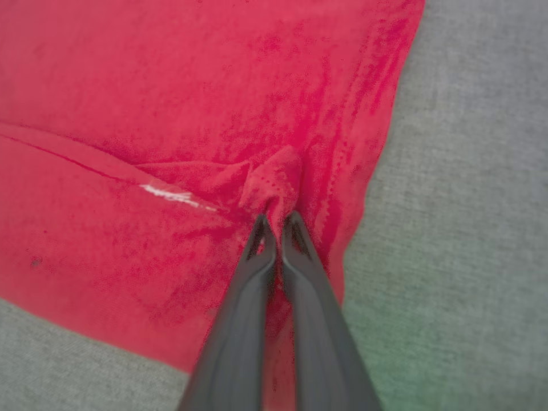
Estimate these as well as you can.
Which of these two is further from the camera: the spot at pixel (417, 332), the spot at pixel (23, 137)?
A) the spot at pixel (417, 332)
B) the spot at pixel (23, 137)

B)

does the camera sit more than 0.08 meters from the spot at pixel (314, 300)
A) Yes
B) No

B)

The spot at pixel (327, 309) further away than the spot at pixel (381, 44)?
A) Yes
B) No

B)

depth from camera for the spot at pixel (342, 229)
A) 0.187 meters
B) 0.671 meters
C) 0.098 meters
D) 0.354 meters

C)

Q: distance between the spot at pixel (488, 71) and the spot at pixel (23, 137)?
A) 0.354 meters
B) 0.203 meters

B)

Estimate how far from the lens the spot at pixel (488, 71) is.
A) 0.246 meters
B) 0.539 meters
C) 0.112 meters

C)

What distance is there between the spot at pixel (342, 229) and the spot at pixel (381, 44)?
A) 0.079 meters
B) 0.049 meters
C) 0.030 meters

A)

